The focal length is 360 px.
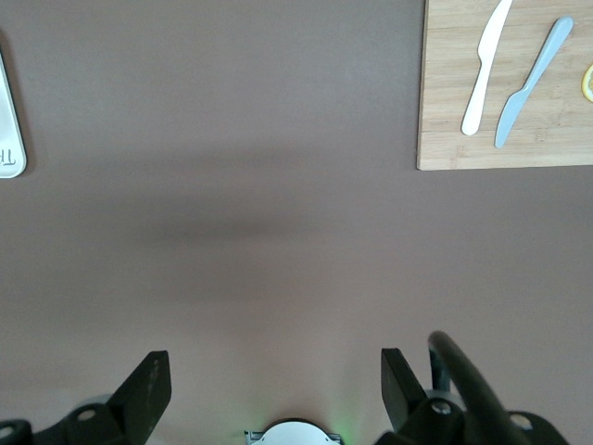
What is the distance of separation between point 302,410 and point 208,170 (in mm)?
479

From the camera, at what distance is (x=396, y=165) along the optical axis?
531 mm

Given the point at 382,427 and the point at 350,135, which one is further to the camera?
the point at 382,427

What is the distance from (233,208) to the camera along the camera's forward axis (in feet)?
1.839

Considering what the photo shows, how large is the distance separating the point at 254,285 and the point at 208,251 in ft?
0.306

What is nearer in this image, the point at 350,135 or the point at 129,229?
the point at 350,135

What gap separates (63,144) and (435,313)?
652mm

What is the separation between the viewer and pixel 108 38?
492mm

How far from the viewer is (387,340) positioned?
0.624m

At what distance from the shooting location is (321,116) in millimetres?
513

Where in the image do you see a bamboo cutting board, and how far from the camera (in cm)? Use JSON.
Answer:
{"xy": [505, 102], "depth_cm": 48.7}

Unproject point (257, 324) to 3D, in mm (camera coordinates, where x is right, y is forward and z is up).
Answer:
(-72, 623, -176)

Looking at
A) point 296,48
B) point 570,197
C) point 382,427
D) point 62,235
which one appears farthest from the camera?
point 382,427

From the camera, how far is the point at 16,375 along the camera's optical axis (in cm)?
67.8

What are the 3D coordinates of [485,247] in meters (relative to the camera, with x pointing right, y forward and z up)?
(0.296, 0.565, -0.038)

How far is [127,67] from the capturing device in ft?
1.650

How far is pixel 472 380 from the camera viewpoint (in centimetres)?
10.8

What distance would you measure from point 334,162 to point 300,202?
0.079 m
